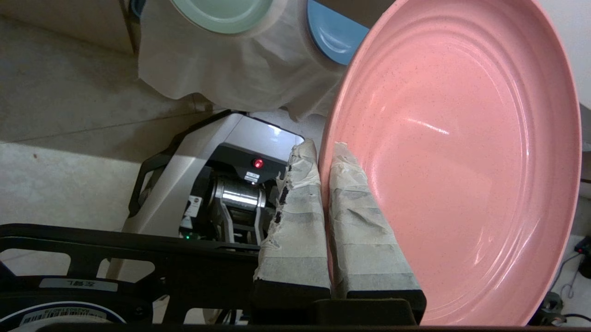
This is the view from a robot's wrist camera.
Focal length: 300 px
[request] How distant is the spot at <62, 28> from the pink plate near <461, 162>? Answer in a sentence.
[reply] In the real scene, the pink plate near <461, 162> and the spot at <62, 28> are separated by 93.5 centimetres, point to point.
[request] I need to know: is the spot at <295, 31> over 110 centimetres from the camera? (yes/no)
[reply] No
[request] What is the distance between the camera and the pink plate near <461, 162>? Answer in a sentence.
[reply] Seen from the camera, the pink plate near <461, 162> lies at a depth of 17.7 centimetres.
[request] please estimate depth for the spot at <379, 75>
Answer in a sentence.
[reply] The range from the camera to the spot at <379, 75> is 15.1 centimetres.
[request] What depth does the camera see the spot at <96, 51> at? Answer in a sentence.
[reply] In this image, the depth of the spot at <96, 51> is roughly 81.8 centimetres.
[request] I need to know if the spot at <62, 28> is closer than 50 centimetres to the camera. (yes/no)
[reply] No
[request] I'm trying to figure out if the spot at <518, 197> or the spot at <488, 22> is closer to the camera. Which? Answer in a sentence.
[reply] Of the two, the spot at <518, 197> and the spot at <488, 22>, the one nearest the camera is the spot at <488, 22>.
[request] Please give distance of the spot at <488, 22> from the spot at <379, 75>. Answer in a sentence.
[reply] The straight-line distance between the spot at <488, 22> and the spot at <379, 75> is 6.9 centimetres.
